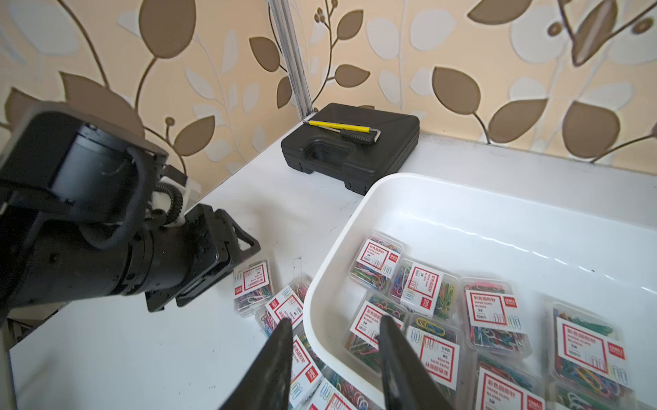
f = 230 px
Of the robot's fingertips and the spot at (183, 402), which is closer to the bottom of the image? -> The spot at (183, 402).
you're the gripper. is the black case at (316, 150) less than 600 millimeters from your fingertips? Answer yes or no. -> Yes.
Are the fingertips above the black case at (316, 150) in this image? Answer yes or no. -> No.
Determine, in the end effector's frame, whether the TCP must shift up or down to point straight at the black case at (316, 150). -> Down.
